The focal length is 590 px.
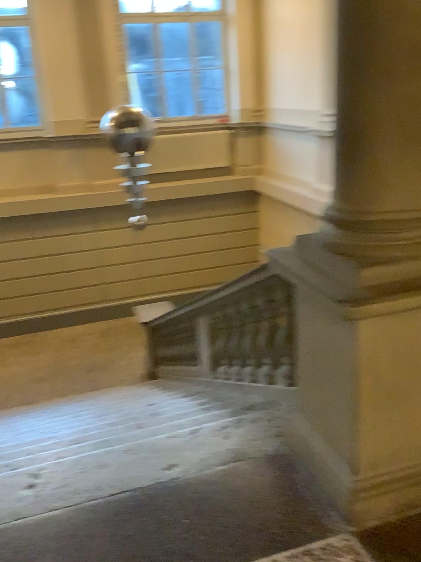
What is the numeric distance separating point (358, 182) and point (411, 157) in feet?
0.64

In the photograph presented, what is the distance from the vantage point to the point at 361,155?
1896mm

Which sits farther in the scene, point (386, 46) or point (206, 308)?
point (206, 308)

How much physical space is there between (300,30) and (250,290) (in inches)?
64.4

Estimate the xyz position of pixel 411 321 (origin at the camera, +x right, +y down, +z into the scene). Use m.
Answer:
(0.71, 0.14, 2.06)

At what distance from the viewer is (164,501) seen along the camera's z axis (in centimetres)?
233

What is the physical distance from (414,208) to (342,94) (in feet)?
1.51

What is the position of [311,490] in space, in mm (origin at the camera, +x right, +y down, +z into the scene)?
(390, 809, 2266)

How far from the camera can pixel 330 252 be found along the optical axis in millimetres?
1994

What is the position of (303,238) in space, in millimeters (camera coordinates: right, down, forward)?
(338, -155, 2128)

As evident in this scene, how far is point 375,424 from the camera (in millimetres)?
2135

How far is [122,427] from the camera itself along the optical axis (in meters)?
3.35

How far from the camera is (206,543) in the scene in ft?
6.89

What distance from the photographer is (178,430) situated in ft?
9.57

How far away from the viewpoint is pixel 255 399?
3414 mm

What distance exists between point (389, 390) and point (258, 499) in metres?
0.67

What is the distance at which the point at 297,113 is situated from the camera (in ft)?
6.72

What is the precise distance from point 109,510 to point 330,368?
40.5 inches

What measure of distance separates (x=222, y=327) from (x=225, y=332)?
47mm
